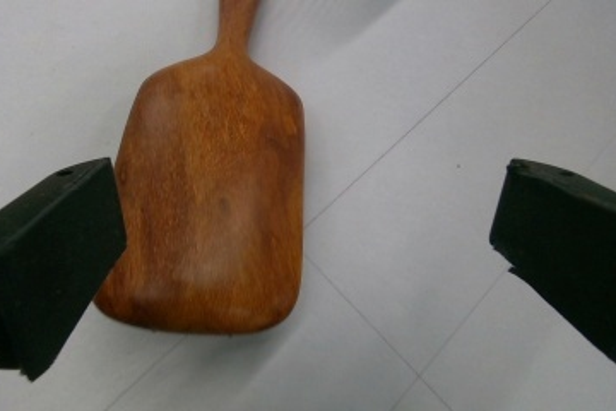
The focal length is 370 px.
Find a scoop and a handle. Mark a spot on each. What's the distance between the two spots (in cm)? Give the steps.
Scoop: pixel (204, 278), depth ~ 13.4 cm
Handle: pixel (236, 35), depth ~ 19.6 cm
Offset in the image plane ~ 11.7 cm
Depth offset = 19.6 - 13.4 = 6.2 cm
Straight-line distance = sqrt(offset in the image plane**2 + depth offset**2) = sqrt(11.7**2 + 6.2**2) = 13.2 cm
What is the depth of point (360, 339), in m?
0.183
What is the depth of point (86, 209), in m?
0.075
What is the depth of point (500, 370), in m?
0.186
